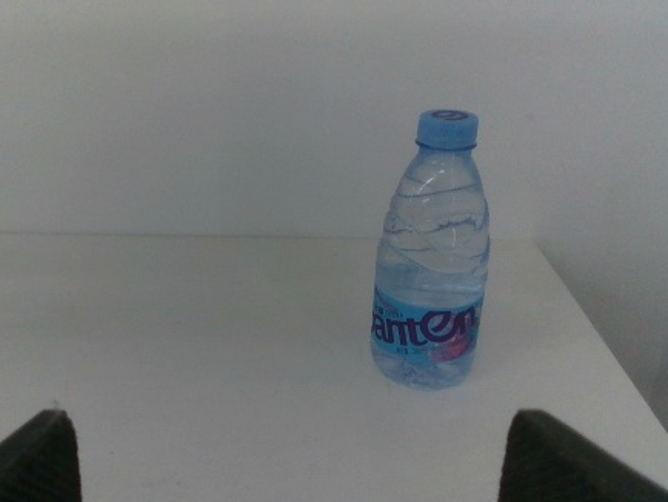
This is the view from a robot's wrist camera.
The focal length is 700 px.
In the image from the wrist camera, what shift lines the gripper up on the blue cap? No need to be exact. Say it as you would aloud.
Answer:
Ninety-seven millimetres right, seventeen millimetres up
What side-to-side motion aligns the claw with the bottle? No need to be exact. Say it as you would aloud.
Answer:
Ninety-six millimetres right
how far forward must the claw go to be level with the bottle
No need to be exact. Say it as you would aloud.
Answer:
Two hundred eighty-three millimetres
